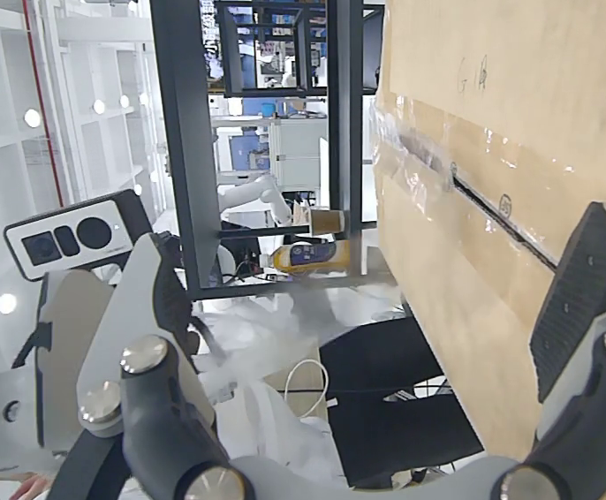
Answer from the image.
1. What's the depth of the spot at x=362, y=474 in this frame? Roughly is fine.
about 77 cm
2. What's the depth of the spot at x=540, y=259 in this frame? Roughly is fine.
about 13 cm
3. What's the depth of the spot at x=401, y=176 in this frame? Roughly is fine.
about 30 cm
4. What's the depth of the spot at x=514, y=241 in this frame? Roughly is fine.
about 15 cm
5. What's the depth of the spot at x=590, y=414 in this frame? Roughly is fine.
about 6 cm
